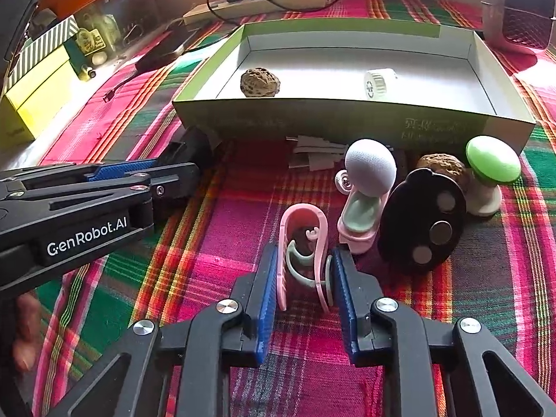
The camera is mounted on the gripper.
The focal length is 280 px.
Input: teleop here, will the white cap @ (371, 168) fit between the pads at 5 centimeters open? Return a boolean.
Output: true
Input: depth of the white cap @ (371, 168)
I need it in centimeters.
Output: 11.2 centimeters
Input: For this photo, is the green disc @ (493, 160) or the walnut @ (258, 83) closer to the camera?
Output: the green disc
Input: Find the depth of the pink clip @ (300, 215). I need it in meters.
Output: 0.127 meters
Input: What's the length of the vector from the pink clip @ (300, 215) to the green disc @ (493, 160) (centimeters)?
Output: 10.1 centimeters
